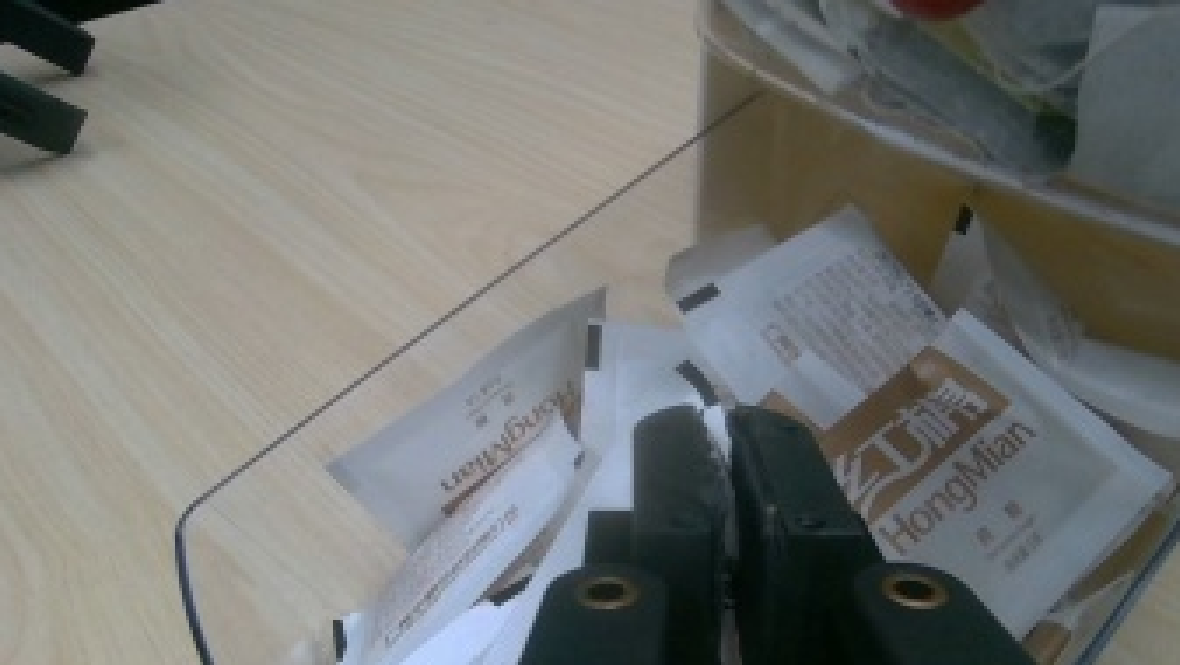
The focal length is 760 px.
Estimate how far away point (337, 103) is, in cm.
36.8
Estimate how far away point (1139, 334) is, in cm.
14.8
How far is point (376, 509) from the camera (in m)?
0.156
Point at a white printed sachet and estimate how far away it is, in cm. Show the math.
Position in the image: (996, 484)
Opposite edges: (876, 394), (1088, 565)
Span in pixels = sqrt((1088 - 876)^2 + (565 - 394)^2) = 272 px
Physical span ≈ 4.7 cm
Depth = focal length * physical span / span in pixels = 760 * 4.7 / 272 = 13.1 cm
